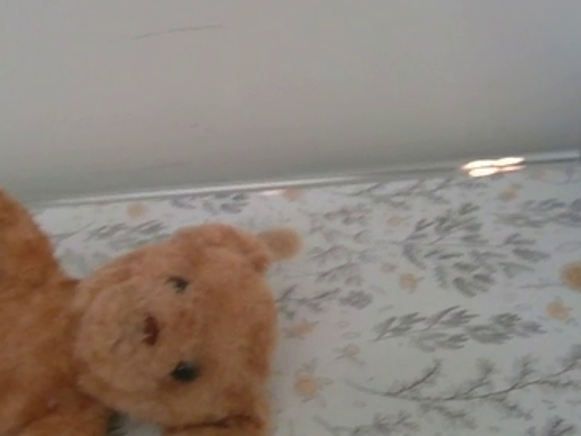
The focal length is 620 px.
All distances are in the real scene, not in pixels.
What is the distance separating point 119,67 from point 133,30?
0.124 ft

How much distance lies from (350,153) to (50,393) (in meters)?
0.375

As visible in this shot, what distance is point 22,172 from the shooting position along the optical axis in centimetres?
60.6

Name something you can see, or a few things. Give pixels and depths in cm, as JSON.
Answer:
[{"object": "teddy bear", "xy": [102, 352], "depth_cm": 30.7}]

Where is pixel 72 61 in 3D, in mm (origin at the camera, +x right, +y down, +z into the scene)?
(-193, -138, 538)

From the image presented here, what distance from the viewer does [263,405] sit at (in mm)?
355

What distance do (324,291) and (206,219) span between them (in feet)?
0.435

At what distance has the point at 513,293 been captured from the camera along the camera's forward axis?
1.428ft

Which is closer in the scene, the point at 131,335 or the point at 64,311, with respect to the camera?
the point at 131,335

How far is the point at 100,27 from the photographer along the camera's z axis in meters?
0.521

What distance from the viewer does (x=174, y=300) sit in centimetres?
32.2

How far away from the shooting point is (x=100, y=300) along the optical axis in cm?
31.9

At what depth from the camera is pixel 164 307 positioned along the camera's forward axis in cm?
31.7

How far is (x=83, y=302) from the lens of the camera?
0.331 metres

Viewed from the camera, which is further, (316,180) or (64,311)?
(316,180)

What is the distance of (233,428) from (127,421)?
7.4 cm

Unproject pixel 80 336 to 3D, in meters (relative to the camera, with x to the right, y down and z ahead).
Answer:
(-0.113, 0.064, 0.320)

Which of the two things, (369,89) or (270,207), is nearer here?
(270,207)
